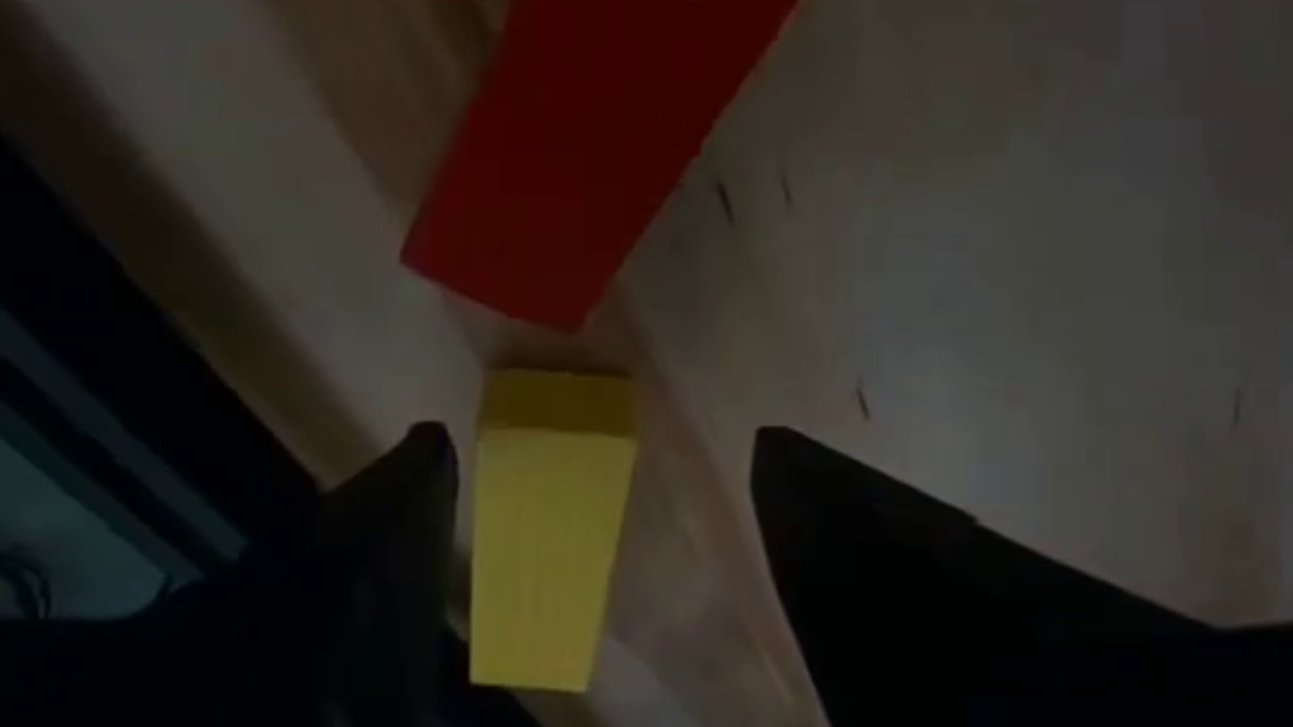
**Question:** The yellow block is how far from the camera? Measure in centimeters.
**Answer:** 11.2 cm

**Question:** Can I get the width of the yellow block? Measure in centimeters.
**Answer:** 2.3 cm

